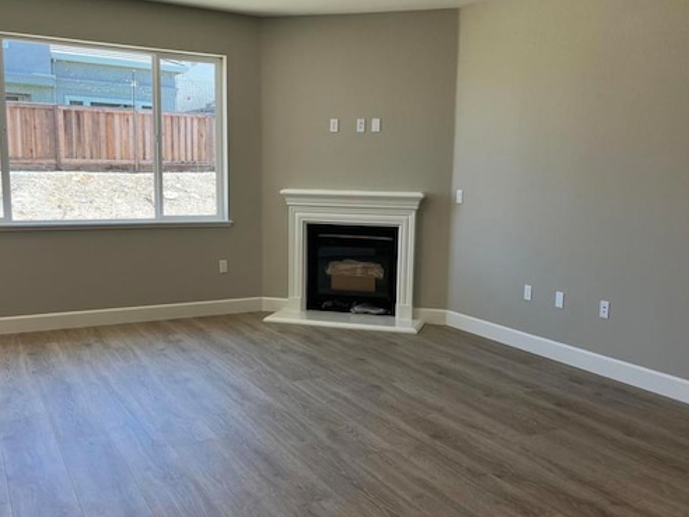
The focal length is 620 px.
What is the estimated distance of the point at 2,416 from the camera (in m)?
3.24

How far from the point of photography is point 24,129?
193 inches

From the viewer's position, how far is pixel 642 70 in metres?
3.82

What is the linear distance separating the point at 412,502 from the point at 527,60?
11.2 feet

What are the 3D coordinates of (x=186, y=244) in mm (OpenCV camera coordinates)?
(-1395, -123, 5536)

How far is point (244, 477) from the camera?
263 cm

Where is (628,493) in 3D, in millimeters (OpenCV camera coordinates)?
(1173, 973, 2555)

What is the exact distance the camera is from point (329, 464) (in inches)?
109

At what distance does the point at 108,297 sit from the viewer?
17.2 feet

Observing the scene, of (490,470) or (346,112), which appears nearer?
(490,470)

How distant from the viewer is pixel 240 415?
10.9ft

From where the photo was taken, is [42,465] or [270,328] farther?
[270,328]

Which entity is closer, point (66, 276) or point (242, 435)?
point (242, 435)

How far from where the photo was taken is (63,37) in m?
4.88

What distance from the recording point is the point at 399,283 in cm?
551

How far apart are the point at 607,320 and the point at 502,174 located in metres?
1.41

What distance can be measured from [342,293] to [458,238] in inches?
47.1

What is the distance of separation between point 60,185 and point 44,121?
512 millimetres

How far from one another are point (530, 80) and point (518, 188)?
0.78m

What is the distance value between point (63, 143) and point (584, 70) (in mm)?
3966

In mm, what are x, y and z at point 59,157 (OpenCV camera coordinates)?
(-2286, -807, 5036)
